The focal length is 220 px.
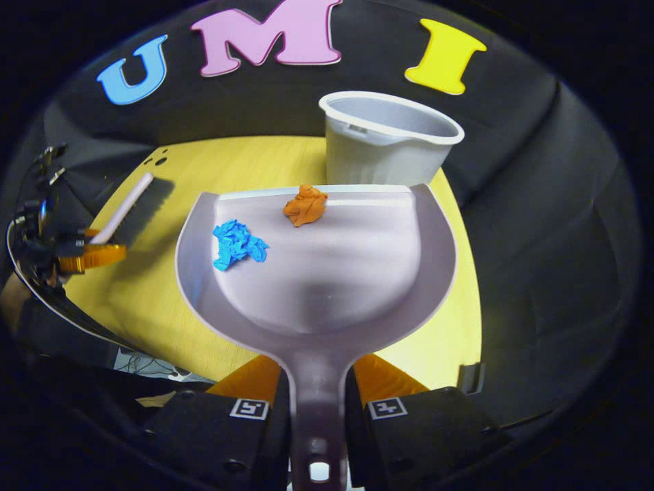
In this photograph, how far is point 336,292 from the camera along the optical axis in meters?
0.16

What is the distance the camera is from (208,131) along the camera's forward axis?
51.8cm

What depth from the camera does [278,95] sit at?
41.5 centimetres

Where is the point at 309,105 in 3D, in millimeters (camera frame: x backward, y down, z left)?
(-447, -404, 37)

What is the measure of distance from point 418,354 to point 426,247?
8.46 inches

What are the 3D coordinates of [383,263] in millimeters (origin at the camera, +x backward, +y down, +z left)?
(-165, 16, -44)

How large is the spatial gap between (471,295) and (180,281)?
0.42 m

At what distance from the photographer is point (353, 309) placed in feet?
0.49

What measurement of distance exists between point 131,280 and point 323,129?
60.6cm

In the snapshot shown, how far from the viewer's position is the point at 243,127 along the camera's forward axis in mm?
518

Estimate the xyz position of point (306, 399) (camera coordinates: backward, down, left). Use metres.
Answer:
(-0.080, 0.084, 0.008)

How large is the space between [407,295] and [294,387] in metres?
0.10

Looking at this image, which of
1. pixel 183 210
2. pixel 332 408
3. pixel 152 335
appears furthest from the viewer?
pixel 183 210

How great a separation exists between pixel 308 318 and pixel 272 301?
31 mm

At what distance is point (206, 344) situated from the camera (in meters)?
0.24

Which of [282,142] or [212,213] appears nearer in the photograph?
[212,213]

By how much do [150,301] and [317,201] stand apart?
32.2cm

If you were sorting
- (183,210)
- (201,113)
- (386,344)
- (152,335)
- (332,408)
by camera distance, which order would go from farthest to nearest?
(201,113) > (183,210) > (152,335) > (386,344) > (332,408)

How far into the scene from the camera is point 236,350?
9.36 inches

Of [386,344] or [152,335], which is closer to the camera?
[386,344]

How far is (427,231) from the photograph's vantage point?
6.42 inches

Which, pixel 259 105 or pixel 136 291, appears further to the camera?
pixel 259 105

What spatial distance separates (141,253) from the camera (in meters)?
0.30
